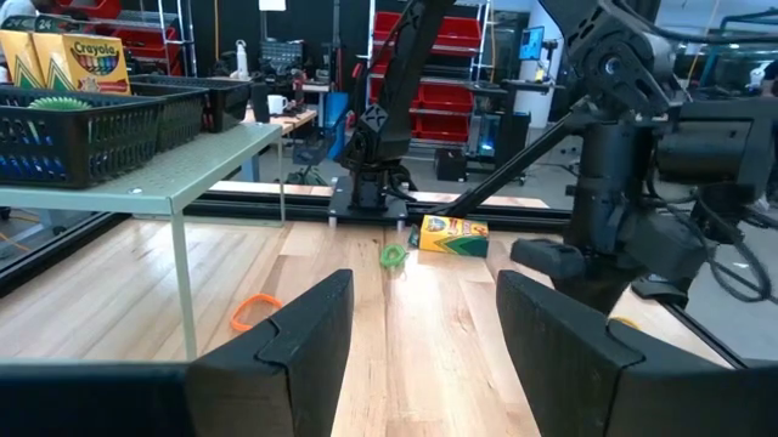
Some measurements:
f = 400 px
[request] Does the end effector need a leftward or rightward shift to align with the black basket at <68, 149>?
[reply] Left
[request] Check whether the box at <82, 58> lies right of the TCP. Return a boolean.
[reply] False
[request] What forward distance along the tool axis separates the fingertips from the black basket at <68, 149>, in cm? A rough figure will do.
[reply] 15 cm
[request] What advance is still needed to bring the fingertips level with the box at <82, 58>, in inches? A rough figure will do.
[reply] 11 in
